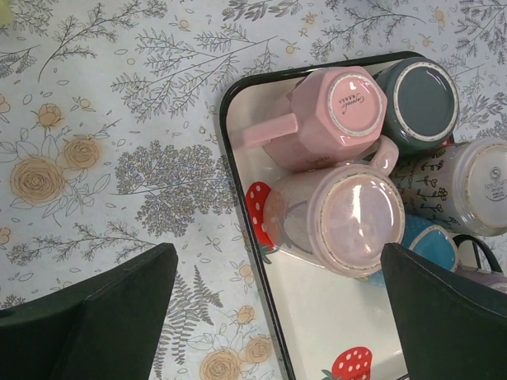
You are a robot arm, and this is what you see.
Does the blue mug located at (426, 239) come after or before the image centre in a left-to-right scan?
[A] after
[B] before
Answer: A
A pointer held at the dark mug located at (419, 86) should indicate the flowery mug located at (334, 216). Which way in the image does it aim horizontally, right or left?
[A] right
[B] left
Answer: B
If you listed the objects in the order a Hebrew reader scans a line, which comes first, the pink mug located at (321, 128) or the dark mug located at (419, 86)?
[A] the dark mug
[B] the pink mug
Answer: A
